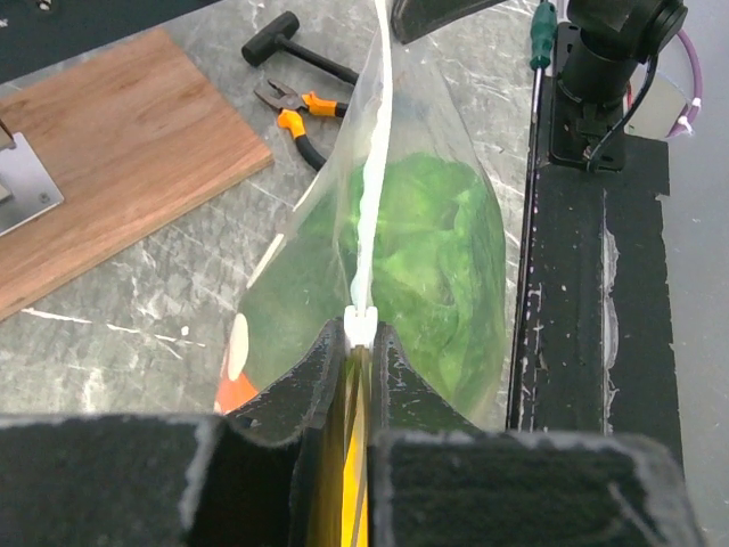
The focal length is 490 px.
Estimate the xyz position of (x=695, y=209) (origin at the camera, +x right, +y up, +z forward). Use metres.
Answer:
(0.299, 0.058, 0.429)

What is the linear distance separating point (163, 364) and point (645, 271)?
0.396 metres

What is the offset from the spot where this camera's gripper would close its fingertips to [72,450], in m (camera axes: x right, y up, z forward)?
(-0.020, 0.007, -0.116)

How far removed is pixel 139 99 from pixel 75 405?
29.2cm

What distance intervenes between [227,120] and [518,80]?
300mm

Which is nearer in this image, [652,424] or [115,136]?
[652,424]

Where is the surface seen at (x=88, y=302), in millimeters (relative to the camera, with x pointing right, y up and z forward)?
(-223, -24, 405)

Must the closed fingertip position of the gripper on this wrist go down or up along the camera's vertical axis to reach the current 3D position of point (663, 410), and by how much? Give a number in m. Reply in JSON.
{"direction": "down", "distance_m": 0.083}

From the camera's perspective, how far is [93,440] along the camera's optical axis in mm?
34

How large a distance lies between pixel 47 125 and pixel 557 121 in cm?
48.6

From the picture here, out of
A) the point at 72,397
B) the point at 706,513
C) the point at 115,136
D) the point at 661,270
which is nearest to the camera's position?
the point at 706,513

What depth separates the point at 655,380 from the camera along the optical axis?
1.182 feet

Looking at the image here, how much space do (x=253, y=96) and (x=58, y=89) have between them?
7.45 inches

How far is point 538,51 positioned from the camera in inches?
19.96

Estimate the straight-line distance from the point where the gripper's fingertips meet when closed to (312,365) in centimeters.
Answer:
4.5

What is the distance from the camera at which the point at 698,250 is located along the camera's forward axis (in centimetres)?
41.0

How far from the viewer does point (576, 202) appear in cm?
43.5

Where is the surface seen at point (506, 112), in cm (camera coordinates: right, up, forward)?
(14.3, 16.3, 49.0)

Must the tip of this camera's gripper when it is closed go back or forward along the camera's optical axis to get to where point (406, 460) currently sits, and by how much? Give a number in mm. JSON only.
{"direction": "back", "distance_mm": 117}

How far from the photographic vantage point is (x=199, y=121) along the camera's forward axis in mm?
474

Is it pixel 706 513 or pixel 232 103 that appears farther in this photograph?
pixel 232 103

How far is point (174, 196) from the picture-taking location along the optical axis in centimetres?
43.6

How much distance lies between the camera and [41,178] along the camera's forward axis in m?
0.441

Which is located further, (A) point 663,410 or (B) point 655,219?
(B) point 655,219

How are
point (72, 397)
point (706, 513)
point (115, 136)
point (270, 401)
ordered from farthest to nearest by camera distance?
point (115, 136), point (72, 397), point (706, 513), point (270, 401)

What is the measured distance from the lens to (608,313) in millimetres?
385

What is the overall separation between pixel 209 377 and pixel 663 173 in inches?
17.30
